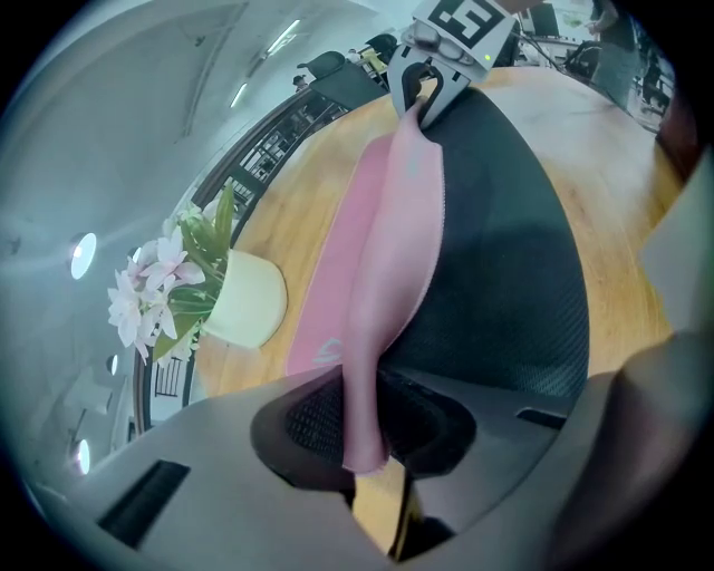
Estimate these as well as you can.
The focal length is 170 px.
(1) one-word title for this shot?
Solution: Gripping
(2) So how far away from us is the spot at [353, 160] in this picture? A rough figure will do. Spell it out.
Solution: Twenty-six centimetres.
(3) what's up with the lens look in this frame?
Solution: strong fisheye distortion, dark corners
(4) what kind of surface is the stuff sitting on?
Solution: light wooden tabletop
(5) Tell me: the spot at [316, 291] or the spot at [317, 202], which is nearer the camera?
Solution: The spot at [316, 291].
